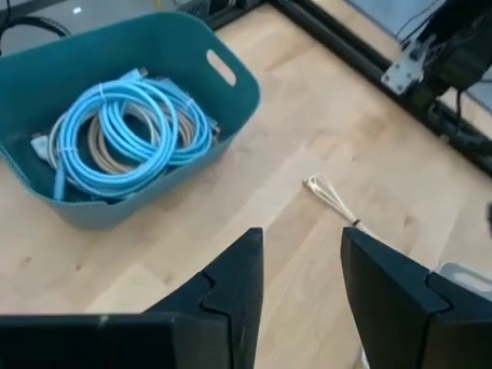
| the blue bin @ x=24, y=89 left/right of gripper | left |
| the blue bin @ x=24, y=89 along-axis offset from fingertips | 29.1 cm |
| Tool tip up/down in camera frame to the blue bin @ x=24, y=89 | up |
